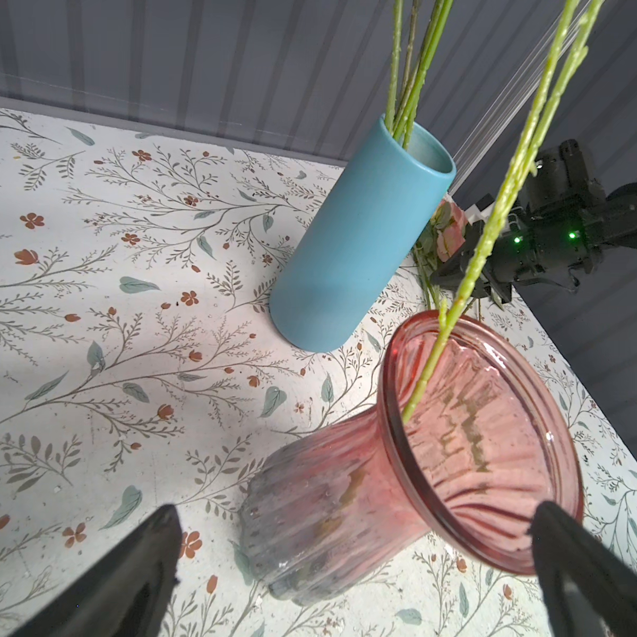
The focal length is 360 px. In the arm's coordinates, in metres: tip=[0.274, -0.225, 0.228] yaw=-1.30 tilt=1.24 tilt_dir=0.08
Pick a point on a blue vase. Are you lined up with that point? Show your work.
Blue vase: at (393, 184)
Going straight down, the gripper lands at: (205, 601)
Gap right in the picture ~ 0.036 m
Gap up in the picture ~ 0.208 m
Picture right, in the arm's axes = (cos(yaw), sin(yaw)) = (cos(-1.30), sin(-1.30)) = (0.267, -0.964)
Picture up, in the arm's axes = (-sin(yaw), cos(yaw)) = (0.964, 0.267)
Move = gap right * picture right + gap up * picture up = 0.036 * (0.267, -0.964) + 0.208 * (0.964, 0.267) = (0.210, 0.021) m
Target = tip + move = (0.274, -0.225) + (0.210, 0.021) = (0.484, -0.204) m
Distance to move = sqrt(0.210**2 + 0.021**2) = 0.211 m
Lined up (within 0.02 m)? 0.211 >= 0.02, so no
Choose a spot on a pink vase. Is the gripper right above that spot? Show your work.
Pink vase: at (506, 443)
Going straight down, the gripper lands at: (205, 601)
Gap right in the picture ~ 0.094 m
Gap up in the picture ~ 0.047 m
Picture right, in the arm's axes = (cos(yaw), sin(yaw)) = (cos(-1.30), sin(-1.30)) = (0.267, -0.964)
Picture up, in the arm's axes = (-sin(yaw), cos(yaw)) = (0.964, 0.267)
Move = gap right * picture right + gap up * picture up = 0.094 * (0.267, -0.964) + 0.047 * (0.964, 0.267) = (0.070, -0.078) m
Target = tip + move = (0.274, -0.225) + (0.070, -0.078) = (0.344, -0.303) m
Distance to move = sqrt(0.070**2 + (-0.078)**2) = 0.105 m
Lined up (within 0.02 m)? 0.105 >= 0.02, so no
